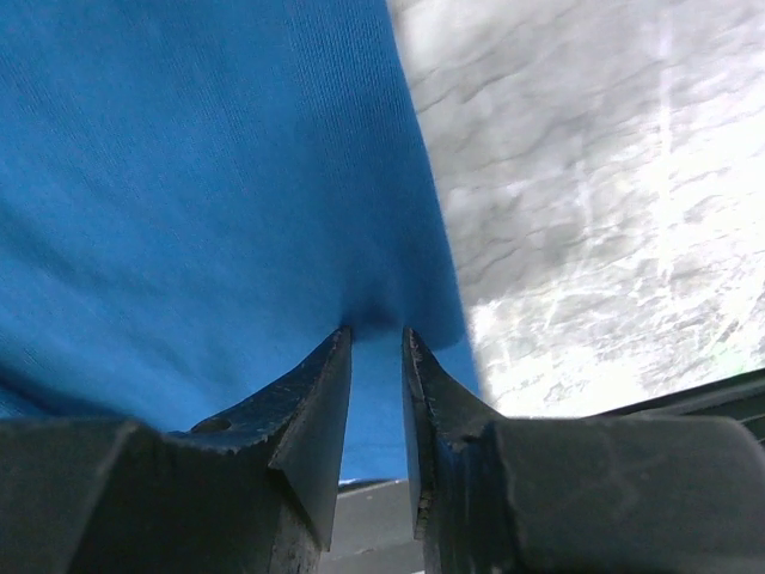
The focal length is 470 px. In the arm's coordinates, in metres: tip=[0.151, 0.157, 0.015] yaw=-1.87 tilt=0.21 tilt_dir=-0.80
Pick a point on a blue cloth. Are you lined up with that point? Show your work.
Blue cloth: at (219, 194)
Spot straight below the gripper: (374, 332)
Offset right in the picture ≈ -0.038 m
Offset up in the picture ≈ 0.051 m
Picture right, in the arm's axes = (cos(yaw), sin(yaw)) = (cos(-1.87), sin(-1.87)) = (-0.295, -0.956)
Picture up, in the arm's axes = (-sin(yaw), cos(yaw)) = (0.956, -0.295)
Move = offset right × picture right + offset up × picture up = -0.038 × (-0.295, -0.956) + 0.051 × (0.956, -0.295) = (0.060, 0.021) m
Target = tip + move = (0.151, 0.157) + (0.060, 0.021) = (0.211, 0.178) m
Distance to move = √(0.060² + 0.021²) = 0.064 m
Lined up (within 0.02 m)? 0.064 ≥ 0.02, so no
